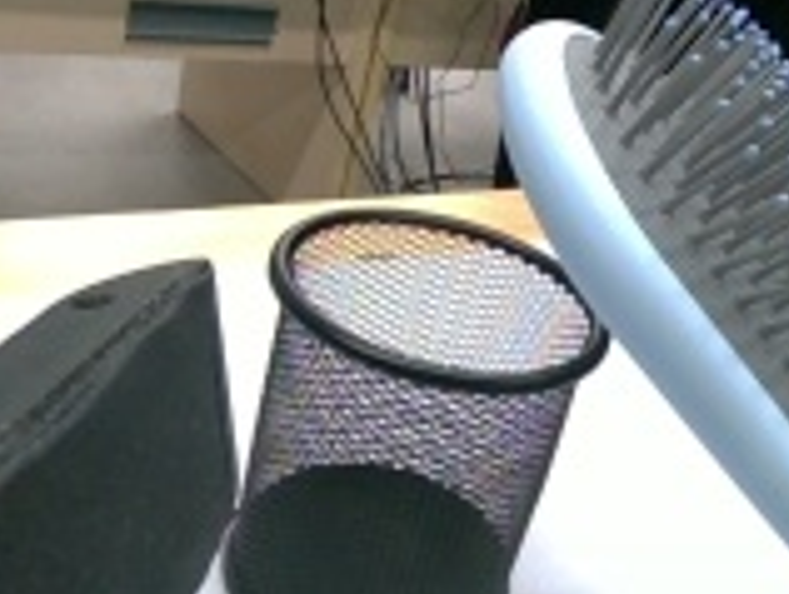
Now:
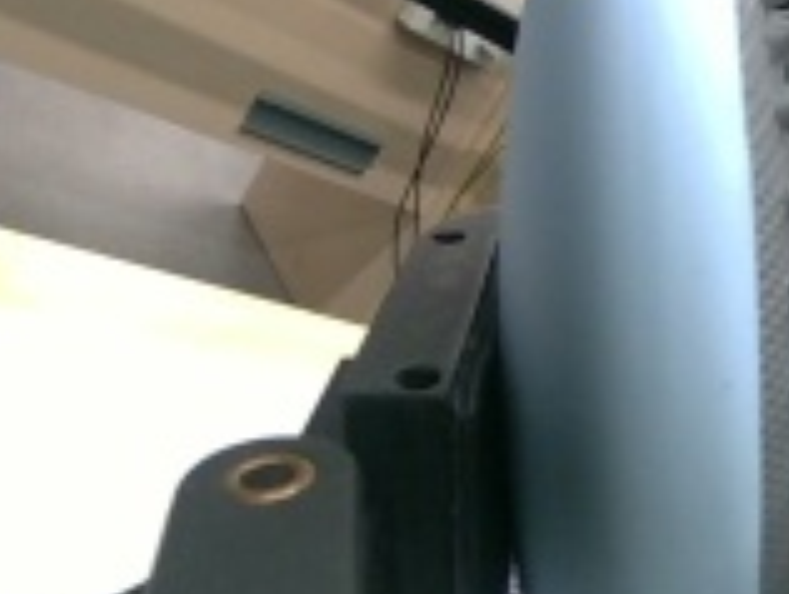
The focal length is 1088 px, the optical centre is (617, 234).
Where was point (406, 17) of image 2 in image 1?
out of view
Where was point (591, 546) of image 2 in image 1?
moved
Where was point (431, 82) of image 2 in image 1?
out of view
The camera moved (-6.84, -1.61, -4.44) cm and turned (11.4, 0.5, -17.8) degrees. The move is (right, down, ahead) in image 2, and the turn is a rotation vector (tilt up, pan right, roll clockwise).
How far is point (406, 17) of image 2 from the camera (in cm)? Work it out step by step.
In image 1: out of view, so can't triangulate
Depth by eye: about 154.6 cm
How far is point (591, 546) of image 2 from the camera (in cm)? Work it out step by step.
In image 1: it moved, so can't triangulate
Depth by eye: about 7.5 cm
